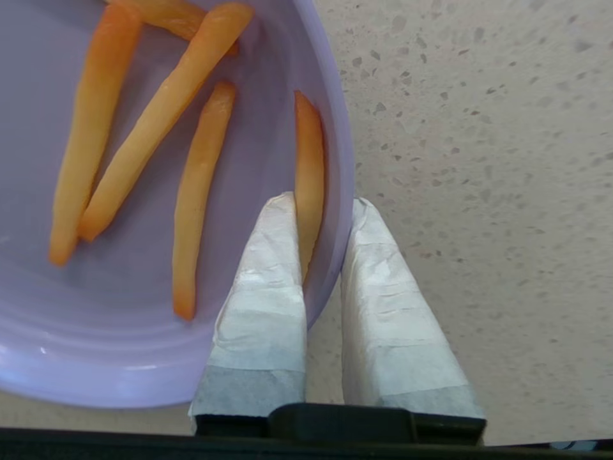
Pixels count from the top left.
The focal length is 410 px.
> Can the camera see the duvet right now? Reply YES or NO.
NO
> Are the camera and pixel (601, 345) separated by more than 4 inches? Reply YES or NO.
YES
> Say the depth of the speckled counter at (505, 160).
Close to 5.8 inches.
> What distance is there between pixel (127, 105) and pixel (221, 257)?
Estimated: 2.8 inches.
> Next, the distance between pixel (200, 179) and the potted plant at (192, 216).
I can't spot any potted plant.
